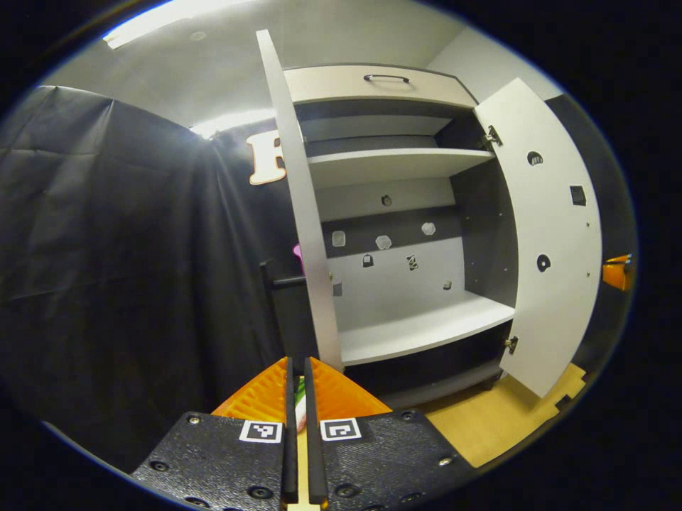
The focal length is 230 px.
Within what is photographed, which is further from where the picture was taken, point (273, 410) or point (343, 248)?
point (343, 248)

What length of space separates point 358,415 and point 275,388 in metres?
0.04

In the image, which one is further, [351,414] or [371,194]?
[371,194]

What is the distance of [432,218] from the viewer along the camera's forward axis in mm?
412

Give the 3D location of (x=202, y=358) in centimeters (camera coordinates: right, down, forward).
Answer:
(-39.4, 35.4, 51.4)

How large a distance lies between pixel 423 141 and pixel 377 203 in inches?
7.12

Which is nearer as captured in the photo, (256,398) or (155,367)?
(256,398)

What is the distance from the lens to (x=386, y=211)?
0.41 m

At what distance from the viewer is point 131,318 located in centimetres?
33.4

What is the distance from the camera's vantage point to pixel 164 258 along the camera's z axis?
46.6 cm

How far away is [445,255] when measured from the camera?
422mm

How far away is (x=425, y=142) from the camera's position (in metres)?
0.38

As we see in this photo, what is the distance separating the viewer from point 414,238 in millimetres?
416

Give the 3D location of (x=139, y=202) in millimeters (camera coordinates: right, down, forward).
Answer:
(-502, -163, 395)

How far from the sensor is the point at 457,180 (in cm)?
36.9

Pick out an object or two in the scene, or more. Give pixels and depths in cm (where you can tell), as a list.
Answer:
- dark bar handle (386,77)
- white double-door shoe cabinet (401,213): 40.9 cm

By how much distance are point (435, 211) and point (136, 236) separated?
0.68 m

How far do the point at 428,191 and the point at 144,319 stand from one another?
711mm
